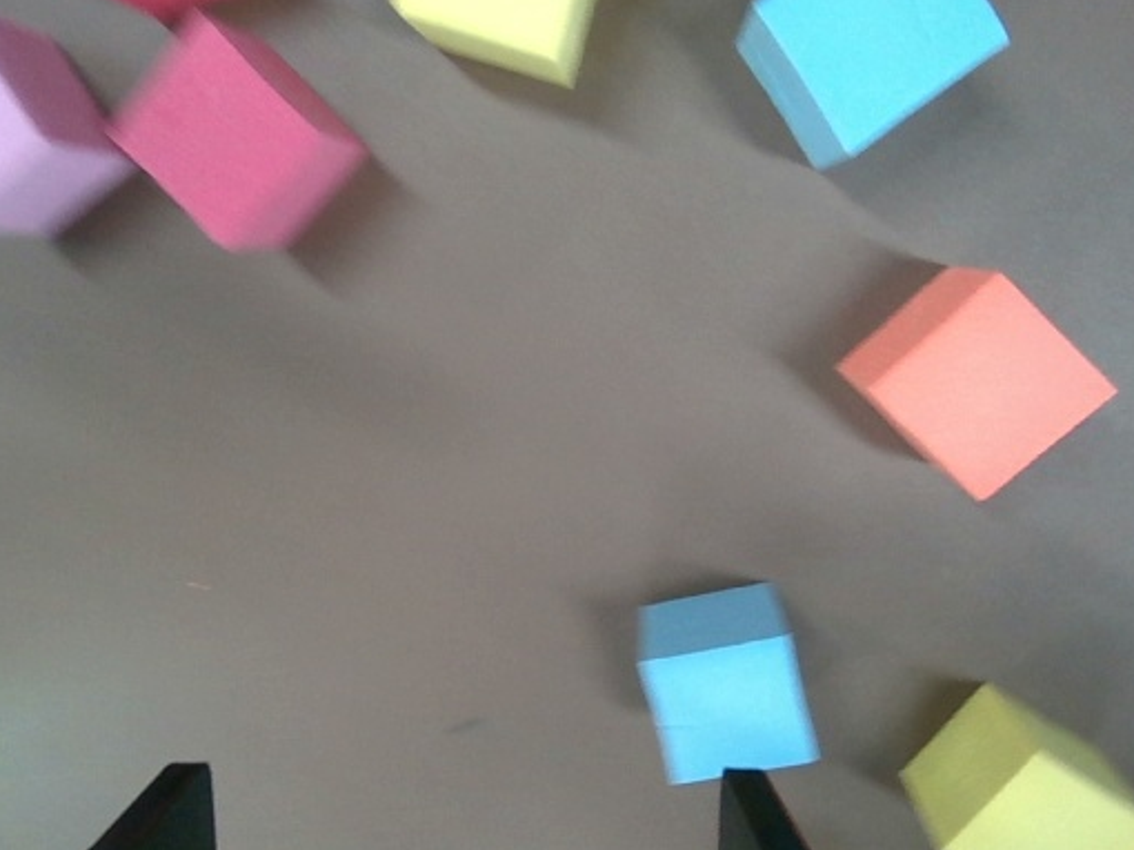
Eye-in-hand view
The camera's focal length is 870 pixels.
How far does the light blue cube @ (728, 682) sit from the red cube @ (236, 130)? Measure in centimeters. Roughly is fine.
29 centimeters.
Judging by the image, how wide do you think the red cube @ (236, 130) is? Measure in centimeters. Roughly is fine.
9 centimeters.
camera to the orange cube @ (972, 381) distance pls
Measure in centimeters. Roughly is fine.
31 centimeters.
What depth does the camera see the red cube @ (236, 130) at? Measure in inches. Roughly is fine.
13 inches.
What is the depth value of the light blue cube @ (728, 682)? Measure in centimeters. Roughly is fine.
35 centimeters.
